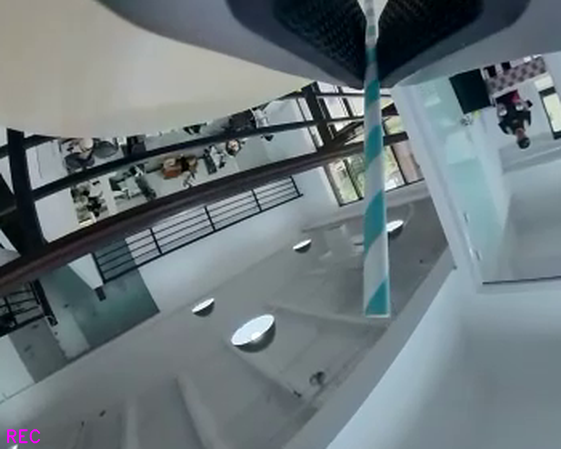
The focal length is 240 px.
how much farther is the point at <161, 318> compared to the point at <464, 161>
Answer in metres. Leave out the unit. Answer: 4.37
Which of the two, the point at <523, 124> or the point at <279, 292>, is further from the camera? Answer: point at <279, 292>
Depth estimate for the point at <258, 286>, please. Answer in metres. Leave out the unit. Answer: 6.81
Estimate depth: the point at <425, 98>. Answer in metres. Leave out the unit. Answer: 1.43
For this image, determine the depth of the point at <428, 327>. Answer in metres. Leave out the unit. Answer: 1.35
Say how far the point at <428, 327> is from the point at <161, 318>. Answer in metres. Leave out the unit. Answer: 6.21
